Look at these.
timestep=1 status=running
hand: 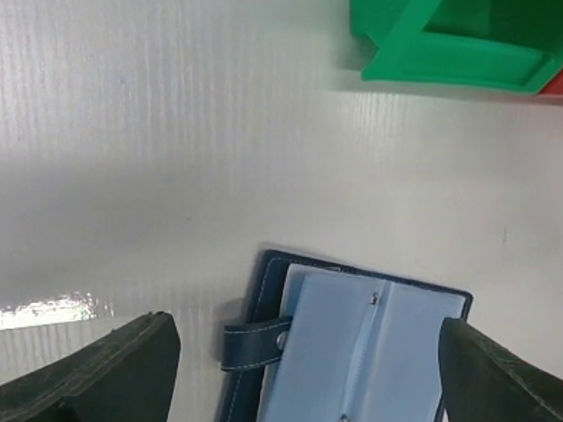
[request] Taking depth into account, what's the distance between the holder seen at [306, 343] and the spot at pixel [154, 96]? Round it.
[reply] 13 cm
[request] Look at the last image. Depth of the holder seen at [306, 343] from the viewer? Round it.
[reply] 27 cm
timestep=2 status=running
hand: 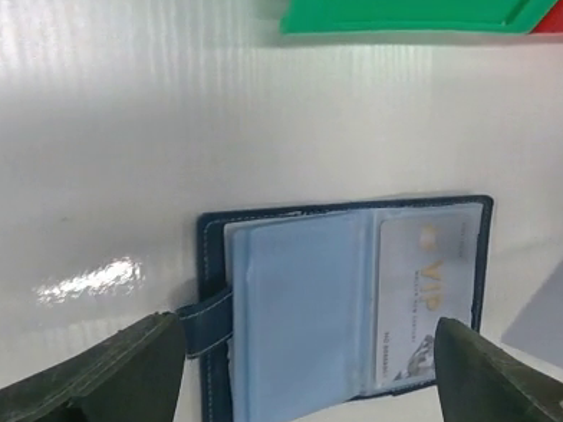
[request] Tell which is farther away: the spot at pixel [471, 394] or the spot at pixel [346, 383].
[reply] the spot at pixel [346, 383]
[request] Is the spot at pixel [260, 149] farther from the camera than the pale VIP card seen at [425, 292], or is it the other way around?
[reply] the pale VIP card seen at [425, 292]
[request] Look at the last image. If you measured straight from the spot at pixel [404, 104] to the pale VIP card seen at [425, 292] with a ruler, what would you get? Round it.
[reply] 9 cm
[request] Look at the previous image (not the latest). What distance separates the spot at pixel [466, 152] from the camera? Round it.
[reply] 33 cm
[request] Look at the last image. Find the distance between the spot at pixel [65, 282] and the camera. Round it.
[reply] 22 cm
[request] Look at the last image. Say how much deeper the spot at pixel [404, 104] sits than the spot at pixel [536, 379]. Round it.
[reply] 18 cm
